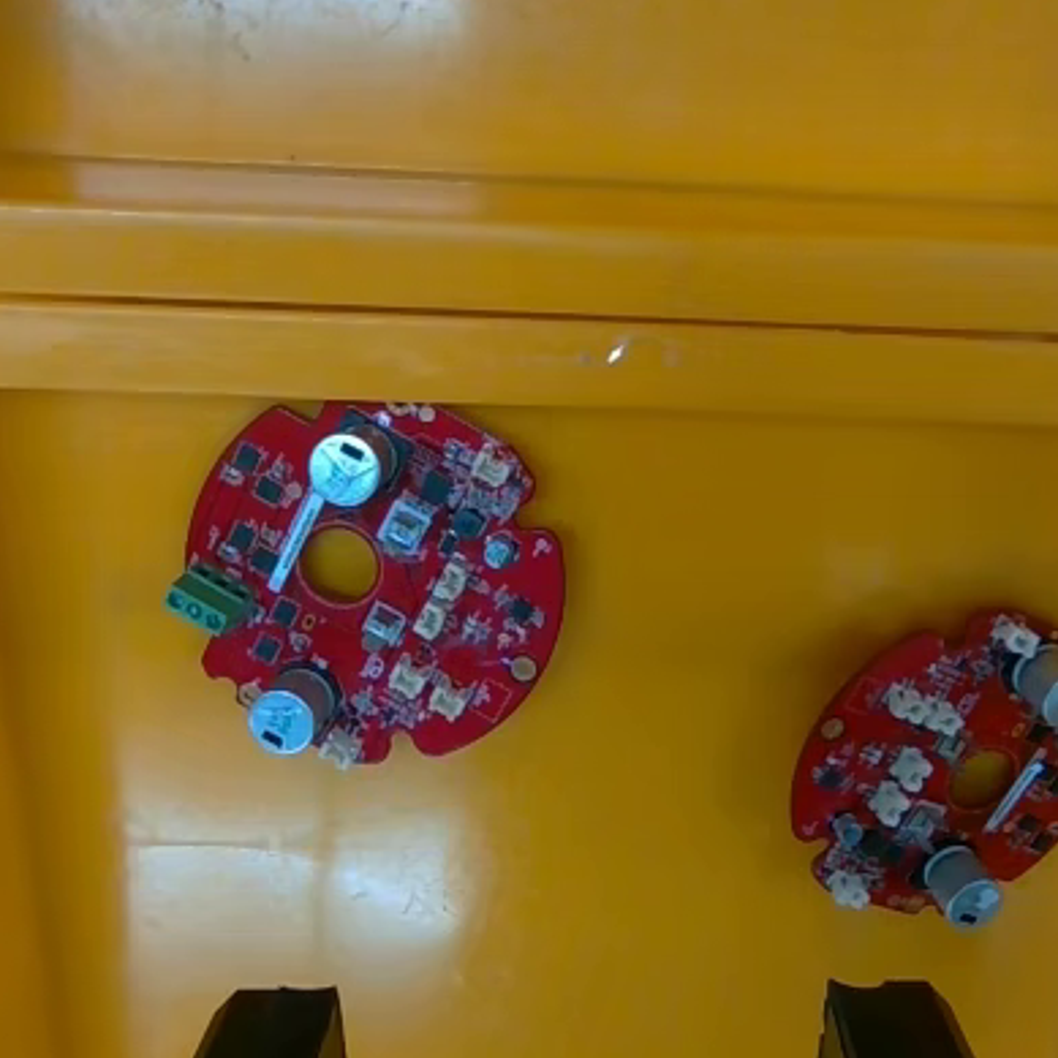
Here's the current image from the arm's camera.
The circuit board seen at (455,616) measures 9.1 cm across.
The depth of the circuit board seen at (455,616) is 25.4 cm.
